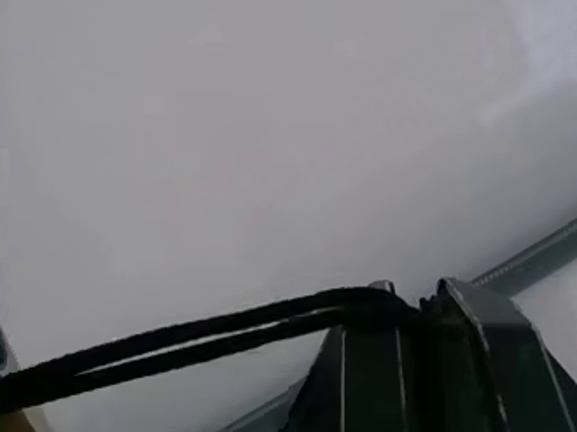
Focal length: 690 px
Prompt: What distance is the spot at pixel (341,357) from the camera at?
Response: 7.6 centimetres

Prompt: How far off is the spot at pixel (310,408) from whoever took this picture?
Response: 7.2 centimetres

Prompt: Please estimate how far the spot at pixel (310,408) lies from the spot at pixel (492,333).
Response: 2.2 centimetres

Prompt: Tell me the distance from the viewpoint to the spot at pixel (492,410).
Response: 6.5 centimetres

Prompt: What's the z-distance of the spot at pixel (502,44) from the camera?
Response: 64.1 centimetres

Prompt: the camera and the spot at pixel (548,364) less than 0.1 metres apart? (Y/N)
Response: Y

